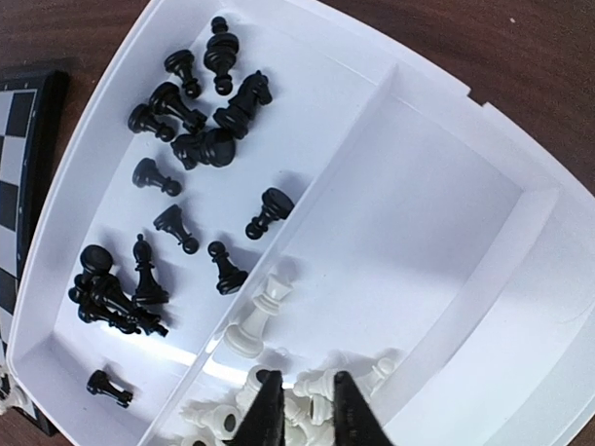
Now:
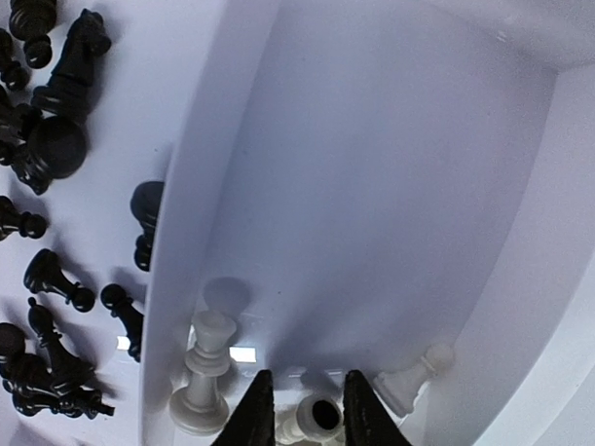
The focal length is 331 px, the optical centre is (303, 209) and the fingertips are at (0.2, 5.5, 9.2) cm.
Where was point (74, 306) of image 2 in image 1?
[183, 247]
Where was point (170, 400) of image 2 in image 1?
[227, 329]
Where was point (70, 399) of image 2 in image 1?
[136, 316]
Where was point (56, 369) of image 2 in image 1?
[141, 288]
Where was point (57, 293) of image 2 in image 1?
[175, 236]
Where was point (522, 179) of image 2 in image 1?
[483, 251]
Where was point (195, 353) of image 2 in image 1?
[263, 297]
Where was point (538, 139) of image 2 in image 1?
[499, 229]
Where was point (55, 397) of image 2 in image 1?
[123, 311]
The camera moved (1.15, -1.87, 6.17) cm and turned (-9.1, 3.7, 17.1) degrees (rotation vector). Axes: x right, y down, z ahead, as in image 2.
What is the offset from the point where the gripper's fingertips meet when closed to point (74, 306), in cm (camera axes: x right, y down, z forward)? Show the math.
Match in image 1: (183, 247)
Lens distortion: too large to triangulate
Depth ~ 8.5 cm
Right of the camera ~ -7.3 cm
Down from the camera ~ 3.1 cm
Offset = (right, down, depth) - fingertips = (-7.3, 3.1, 8.5) - (0.2, 5.5, 9.2) = (-7.5, -2.4, -0.7) cm
Would the fingertips close on that exact spot? no
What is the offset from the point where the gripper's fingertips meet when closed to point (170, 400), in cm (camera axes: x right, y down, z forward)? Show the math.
Match in image 1: (227, 329)
Lens distortion: too large to triangulate
Depth ~ 8.3 cm
Right of the camera ~ -4.0 cm
Down from the camera ~ 5.8 cm
Offset = (right, down, depth) - fingertips = (-4.0, 5.8, 8.3) - (0.2, 5.5, 9.2) = (-4.2, 0.3, -0.9) cm
Would the fingertips close on that exact spot? maybe
